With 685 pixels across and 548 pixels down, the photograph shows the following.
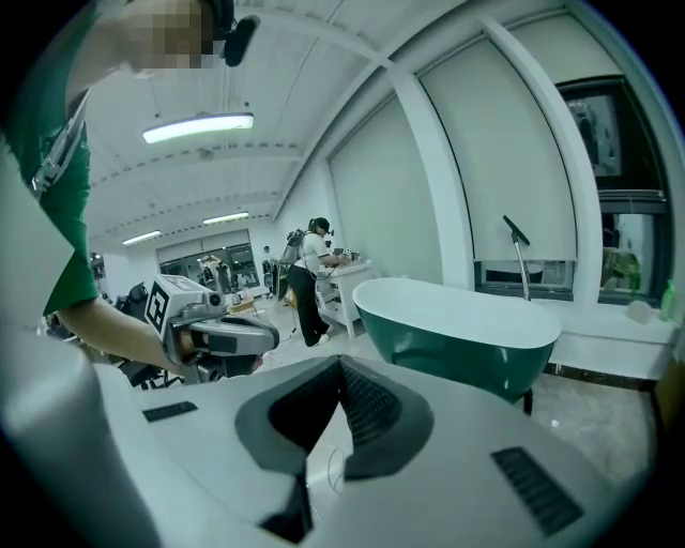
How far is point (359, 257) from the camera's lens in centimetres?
199.9

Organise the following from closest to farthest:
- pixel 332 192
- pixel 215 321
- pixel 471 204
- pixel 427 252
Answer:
pixel 215 321 < pixel 471 204 < pixel 427 252 < pixel 332 192

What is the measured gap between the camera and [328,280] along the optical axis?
5.992 feet

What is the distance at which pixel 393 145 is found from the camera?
132.2 centimetres

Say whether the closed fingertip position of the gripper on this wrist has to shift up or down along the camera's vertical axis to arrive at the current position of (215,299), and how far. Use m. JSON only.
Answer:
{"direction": "up", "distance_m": 0.024}

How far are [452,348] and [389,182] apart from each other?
161.5 centimetres

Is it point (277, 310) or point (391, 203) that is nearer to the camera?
point (391, 203)

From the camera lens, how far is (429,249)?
53.48 inches

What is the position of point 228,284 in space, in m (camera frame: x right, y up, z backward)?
(-3.236, -0.143, -4.061)

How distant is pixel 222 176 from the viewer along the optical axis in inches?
89.15

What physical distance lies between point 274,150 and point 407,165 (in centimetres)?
201.1

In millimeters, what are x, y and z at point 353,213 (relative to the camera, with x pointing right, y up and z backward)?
(160, 896, -2107)

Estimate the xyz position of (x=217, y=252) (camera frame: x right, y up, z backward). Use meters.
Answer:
(-3.508, 0.767, -3.883)

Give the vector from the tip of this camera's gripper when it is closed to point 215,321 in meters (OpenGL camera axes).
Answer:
(-0.155, -0.001, -0.066)

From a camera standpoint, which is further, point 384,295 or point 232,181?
point 232,181

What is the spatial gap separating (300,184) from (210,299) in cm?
340.0

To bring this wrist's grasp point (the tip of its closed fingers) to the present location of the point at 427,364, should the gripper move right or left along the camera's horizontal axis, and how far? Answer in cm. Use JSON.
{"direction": "right", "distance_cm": 43.9}

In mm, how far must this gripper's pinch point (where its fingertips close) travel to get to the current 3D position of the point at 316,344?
1788

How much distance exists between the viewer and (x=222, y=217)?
10.792ft

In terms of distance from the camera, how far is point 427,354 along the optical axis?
26.92 inches

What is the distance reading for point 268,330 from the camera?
0.17 meters

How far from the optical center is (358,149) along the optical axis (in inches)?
67.42

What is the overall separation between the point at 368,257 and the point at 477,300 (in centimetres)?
138.5

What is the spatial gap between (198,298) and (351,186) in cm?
224.0

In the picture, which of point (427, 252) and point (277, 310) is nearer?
point (427, 252)

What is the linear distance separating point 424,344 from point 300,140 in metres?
2.98

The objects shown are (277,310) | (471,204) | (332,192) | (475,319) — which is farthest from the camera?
(277,310)
